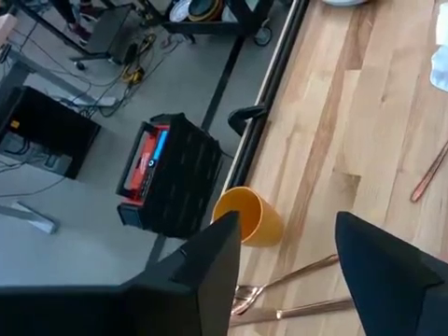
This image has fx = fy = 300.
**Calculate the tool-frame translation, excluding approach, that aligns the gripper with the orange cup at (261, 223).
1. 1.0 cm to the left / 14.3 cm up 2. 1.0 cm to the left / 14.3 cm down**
2

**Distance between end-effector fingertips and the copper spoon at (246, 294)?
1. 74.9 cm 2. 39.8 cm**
2

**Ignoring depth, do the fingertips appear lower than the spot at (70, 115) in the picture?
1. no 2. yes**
2

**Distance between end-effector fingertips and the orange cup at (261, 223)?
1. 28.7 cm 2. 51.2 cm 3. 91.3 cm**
1

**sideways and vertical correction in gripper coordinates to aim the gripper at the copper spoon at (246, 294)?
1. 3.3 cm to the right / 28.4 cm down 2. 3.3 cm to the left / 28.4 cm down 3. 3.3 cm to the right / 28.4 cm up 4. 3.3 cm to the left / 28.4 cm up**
2

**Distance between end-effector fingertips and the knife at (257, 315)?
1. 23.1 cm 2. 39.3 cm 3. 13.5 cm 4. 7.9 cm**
2

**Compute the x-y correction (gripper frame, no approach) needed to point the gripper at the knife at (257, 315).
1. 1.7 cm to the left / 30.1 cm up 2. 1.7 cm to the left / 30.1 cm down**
2

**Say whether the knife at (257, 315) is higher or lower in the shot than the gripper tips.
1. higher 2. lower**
2

